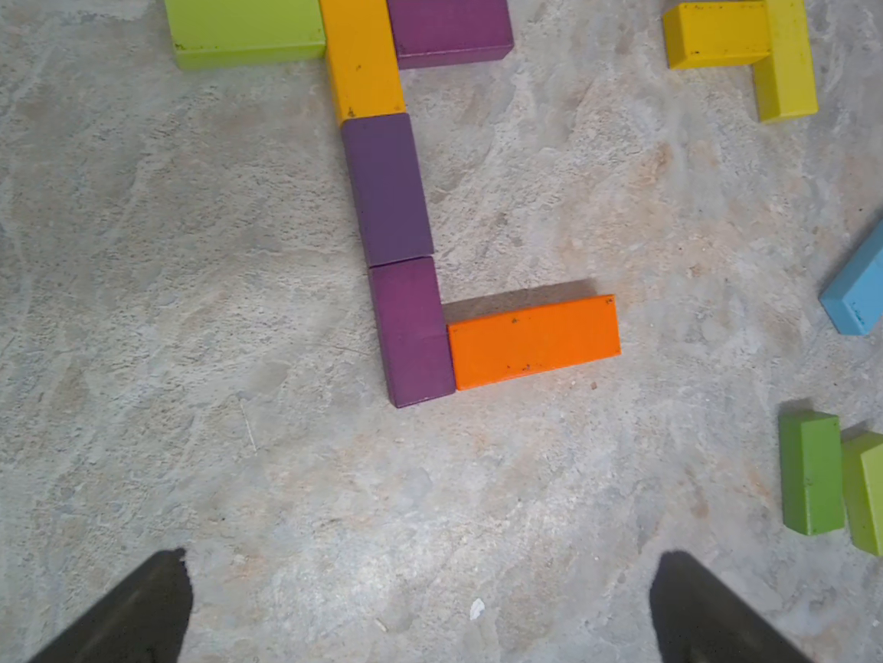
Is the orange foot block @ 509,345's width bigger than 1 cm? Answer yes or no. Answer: Yes
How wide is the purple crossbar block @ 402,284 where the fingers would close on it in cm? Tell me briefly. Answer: Best guess: 2.9 cm.
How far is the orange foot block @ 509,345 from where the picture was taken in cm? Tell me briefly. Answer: 23.4 cm or so.
